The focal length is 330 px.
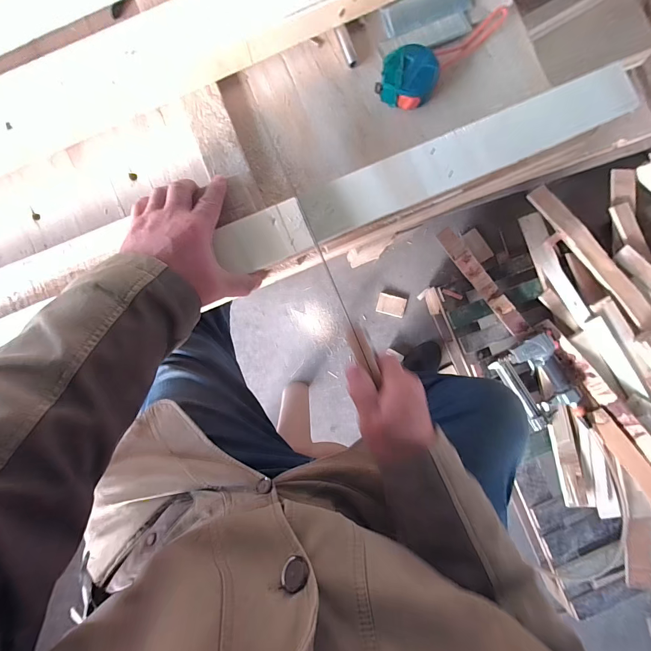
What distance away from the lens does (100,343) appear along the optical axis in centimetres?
26.6

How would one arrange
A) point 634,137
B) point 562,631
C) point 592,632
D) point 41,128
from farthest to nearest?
point 592,632 → point 634,137 → point 41,128 → point 562,631

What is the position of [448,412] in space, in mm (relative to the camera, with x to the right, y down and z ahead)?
(189, 135, 512)

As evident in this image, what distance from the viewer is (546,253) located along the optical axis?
0.89 metres

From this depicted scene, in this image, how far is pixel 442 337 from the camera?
3.334 ft

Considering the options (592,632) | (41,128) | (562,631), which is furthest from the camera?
(592,632)

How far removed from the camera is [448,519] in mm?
309

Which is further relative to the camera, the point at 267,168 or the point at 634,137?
the point at 634,137

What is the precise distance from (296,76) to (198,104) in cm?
13.0

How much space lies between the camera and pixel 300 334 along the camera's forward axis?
1024 millimetres

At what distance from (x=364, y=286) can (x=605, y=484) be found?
0.81 meters

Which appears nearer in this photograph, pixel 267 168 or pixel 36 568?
pixel 36 568

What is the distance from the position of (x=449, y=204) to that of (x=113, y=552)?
0.58m

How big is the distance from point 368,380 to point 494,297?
70.9cm

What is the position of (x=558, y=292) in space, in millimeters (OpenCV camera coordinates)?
(611, -86, 874)

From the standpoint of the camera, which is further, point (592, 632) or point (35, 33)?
point (592, 632)

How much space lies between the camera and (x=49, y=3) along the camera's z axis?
0.41 metres

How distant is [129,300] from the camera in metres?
0.29

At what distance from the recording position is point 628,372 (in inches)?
32.79

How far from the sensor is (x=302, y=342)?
3.354ft

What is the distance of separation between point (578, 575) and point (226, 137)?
1.26m

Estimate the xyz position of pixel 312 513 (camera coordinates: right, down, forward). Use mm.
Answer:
(-11, 151, 268)

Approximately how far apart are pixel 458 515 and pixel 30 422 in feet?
1.14
